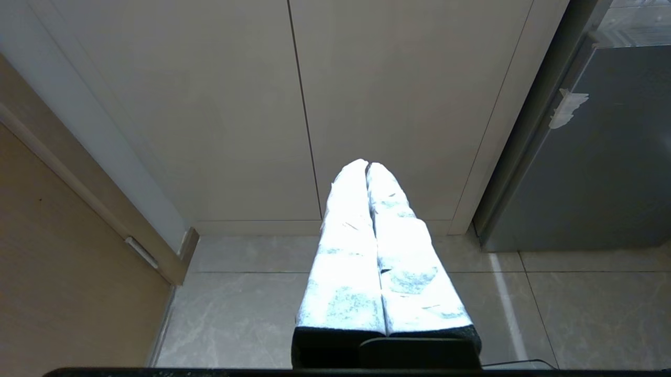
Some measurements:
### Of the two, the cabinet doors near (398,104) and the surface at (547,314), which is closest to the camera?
cabinet doors near (398,104)

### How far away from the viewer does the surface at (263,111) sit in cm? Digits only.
86.5

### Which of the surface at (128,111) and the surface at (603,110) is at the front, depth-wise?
surface at (603,110)

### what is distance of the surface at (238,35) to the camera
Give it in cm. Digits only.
70.7

